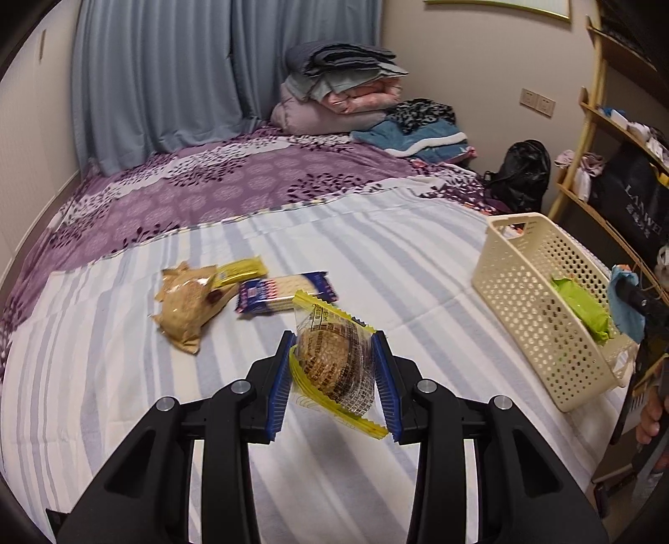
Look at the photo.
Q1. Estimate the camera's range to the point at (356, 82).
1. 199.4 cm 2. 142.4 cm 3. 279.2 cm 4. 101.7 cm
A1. 4. 101.7 cm

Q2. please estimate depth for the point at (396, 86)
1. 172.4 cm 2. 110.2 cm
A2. 2. 110.2 cm

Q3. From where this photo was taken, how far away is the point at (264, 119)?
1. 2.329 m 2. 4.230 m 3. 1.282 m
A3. 3. 1.282 m

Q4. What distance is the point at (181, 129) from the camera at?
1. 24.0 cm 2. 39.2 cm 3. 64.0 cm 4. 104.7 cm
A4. 4. 104.7 cm

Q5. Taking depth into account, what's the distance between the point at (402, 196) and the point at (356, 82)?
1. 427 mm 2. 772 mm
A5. 2. 772 mm

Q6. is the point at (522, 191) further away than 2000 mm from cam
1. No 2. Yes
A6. 1. No

